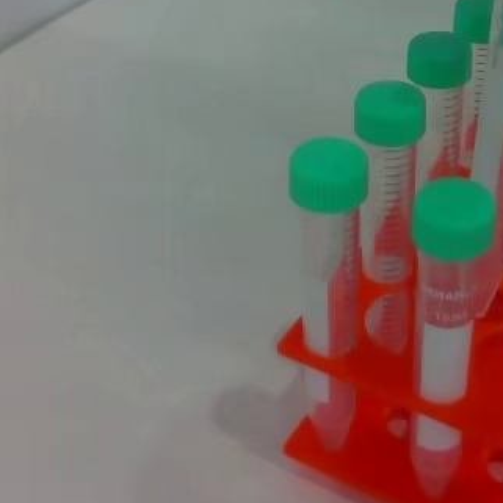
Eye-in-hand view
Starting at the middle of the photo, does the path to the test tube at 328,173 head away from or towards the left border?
Away from

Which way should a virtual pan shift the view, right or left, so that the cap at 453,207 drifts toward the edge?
Left

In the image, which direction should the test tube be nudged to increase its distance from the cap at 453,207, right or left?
Left

